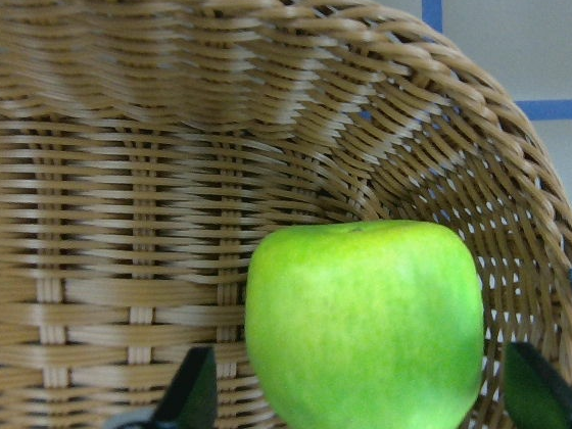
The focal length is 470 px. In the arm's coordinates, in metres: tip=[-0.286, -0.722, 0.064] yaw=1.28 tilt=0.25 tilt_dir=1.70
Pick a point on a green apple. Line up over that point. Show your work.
Green apple: at (364, 322)
Where the gripper would land: (357, 356)
Gap right in the image: about -0.001 m
Gap up in the image: about 0.015 m
Image right, in the arm's axes = (cos(yaw), sin(yaw)) = (cos(1.28), sin(1.28)) = (0.287, 0.958)
Image up, in the arm's axes = (-sin(yaw), cos(yaw)) = (-0.958, 0.287)
Move = gap right * image right + gap up * image up = -0.001 * (0.287, 0.958) + 0.015 * (-0.958, 0.287) = (-0.015, 0.003) m
Target = tip + move = (-0.286, -0.722) + (-0.015, 0.003) = (-0.301, -0.719) m
Length of the move = sqrt((-0.015)^2 + 0.003^2) = 0.015 m
Lined up to begin with (within 0.02 m)? 0.015 < 0.02, so yes
